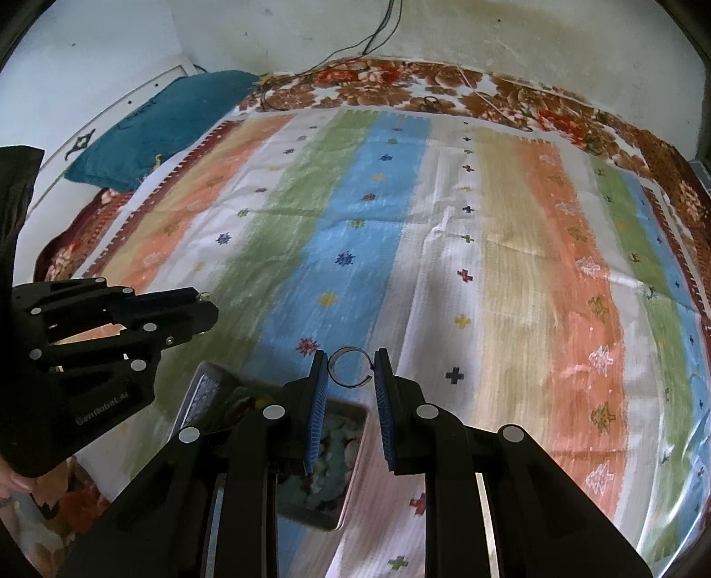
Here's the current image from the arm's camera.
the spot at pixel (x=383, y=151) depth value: 46 cm
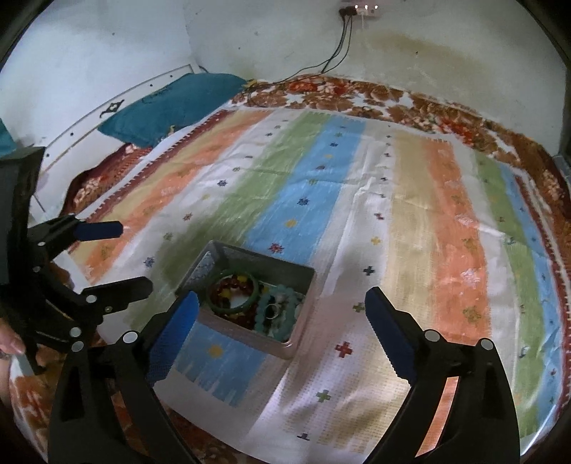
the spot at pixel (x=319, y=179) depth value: 44 cm
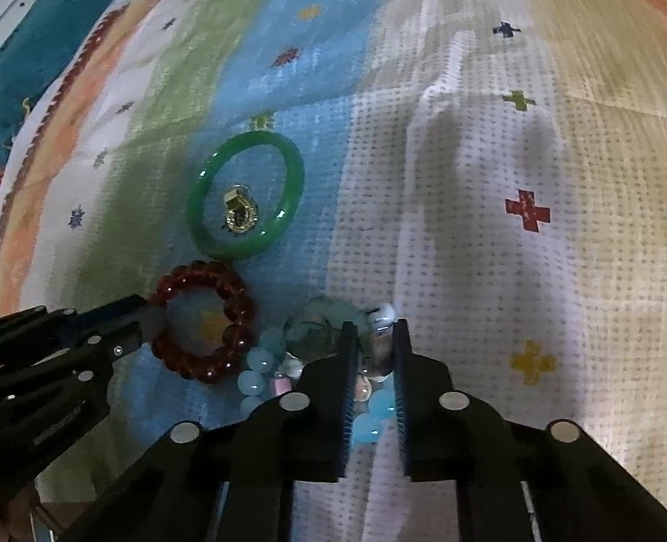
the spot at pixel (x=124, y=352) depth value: 15 cm
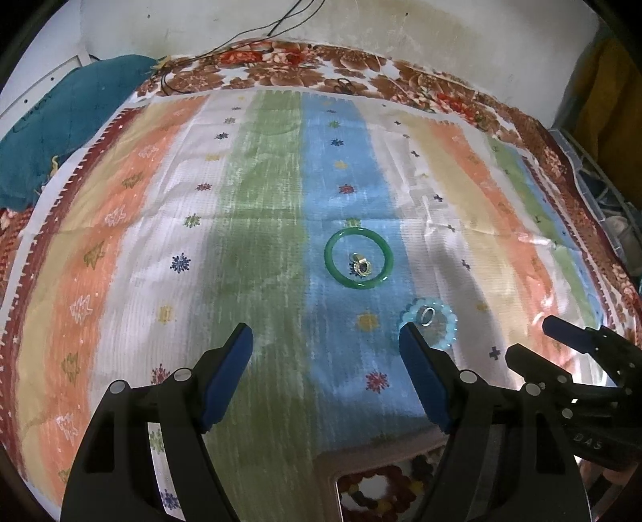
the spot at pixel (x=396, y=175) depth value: 35 cm
